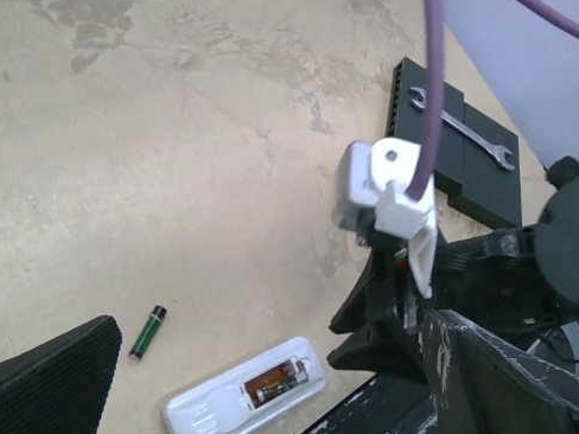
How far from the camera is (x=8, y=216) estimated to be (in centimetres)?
37.7

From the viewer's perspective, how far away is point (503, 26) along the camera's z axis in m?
0.775

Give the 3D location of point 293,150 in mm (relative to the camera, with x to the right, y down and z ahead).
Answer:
(5, -69, 535)

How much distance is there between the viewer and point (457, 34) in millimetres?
837

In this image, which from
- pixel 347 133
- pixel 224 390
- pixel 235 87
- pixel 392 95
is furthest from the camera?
pixel 392 95

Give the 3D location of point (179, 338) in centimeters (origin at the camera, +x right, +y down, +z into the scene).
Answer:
(-8.5, 9.5, 39.6)

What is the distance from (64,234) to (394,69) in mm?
471

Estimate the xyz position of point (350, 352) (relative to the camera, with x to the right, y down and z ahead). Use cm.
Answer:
(4.1, 9.0, 33.4)

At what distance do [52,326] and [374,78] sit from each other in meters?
0.471

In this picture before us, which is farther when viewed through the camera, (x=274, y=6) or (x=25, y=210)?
(x=274, y=6)

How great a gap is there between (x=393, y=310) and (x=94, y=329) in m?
0.169

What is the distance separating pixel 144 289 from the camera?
399 mm

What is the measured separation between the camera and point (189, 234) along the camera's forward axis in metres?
0.437

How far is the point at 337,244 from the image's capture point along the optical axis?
507mm

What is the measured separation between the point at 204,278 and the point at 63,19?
27.2 centimetres

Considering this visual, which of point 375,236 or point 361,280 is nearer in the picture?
point 375,236

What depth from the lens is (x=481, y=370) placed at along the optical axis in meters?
0.103

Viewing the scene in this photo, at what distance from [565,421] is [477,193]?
568mm

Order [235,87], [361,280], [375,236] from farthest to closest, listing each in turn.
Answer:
[235,87], [361,280], [375,236]

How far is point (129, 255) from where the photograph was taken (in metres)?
0.406

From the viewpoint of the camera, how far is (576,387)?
3.49 inches

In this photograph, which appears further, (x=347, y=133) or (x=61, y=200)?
(x=347, y=133)

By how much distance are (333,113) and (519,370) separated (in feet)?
1.685
